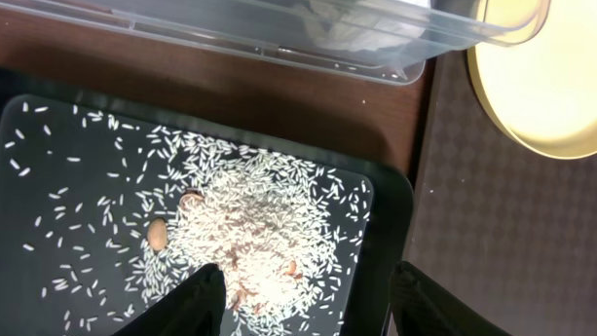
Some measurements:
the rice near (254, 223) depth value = 21.8 centimeters
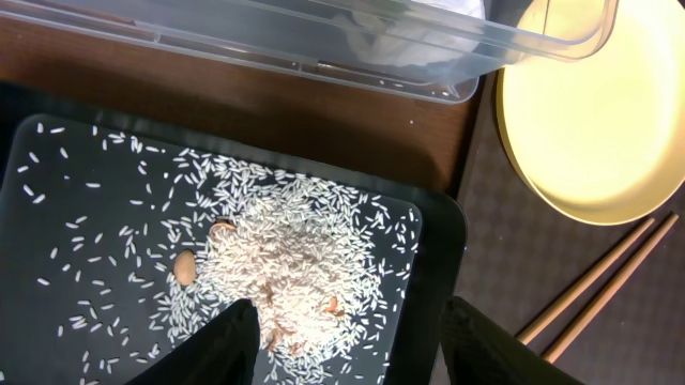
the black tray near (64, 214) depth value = 19.3 centimeters
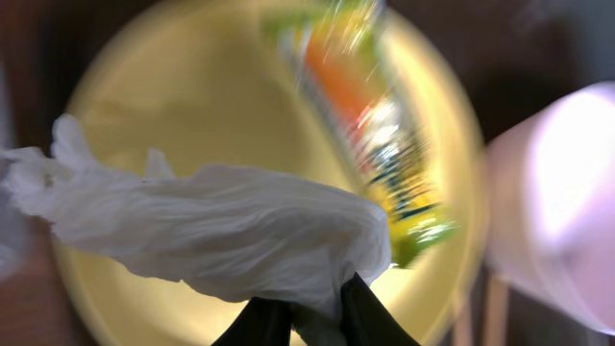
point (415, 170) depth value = 15.6 centimeters
